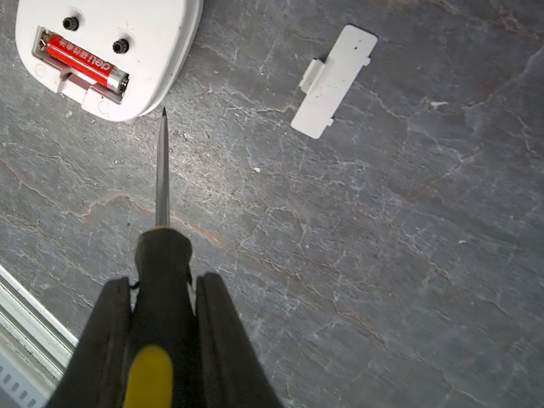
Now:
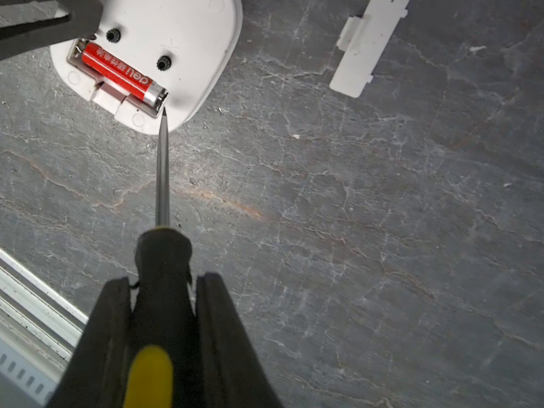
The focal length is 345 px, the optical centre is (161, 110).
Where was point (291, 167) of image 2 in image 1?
[251, 199]
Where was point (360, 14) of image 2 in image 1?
[323, 58]
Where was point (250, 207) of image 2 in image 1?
[210, 232]
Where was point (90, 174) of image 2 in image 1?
[61, 182]
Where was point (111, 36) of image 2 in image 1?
moved
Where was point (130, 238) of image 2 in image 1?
[97, 247]
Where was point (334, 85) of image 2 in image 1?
[295, 124]
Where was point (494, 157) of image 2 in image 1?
[450, 212]
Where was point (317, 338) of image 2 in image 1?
[269, 366]
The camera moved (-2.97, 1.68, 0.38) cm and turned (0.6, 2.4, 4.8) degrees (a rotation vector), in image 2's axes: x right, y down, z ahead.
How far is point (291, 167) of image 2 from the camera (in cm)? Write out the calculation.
Same point in image 1: (251, 199)
Lens distortion: small
With the camera's turn undone = (251, 199) rotated by (-0.6, -2.4, -4.8) degrees = (243, 195)
Parallax in x = 243 − 291 = -48 px
Pixels from centre = 243 − 161 = 82 px
Depth = (focal length × move right − pixels from centre × move ahead) ÷ parallax = (345 × (-2.97) − 82 × 0.38) ÷ (-48) = (-1024.65 − 31.16) ÷ (-48) = -1055.81 ÷ (-48) = 22.0 cm
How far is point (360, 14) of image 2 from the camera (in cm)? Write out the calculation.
Same point in image 1: (323, 58)
Lens distortion: small, but non-square pixels can throw off triangulation
Depth by eye ≈ 18.6 cm
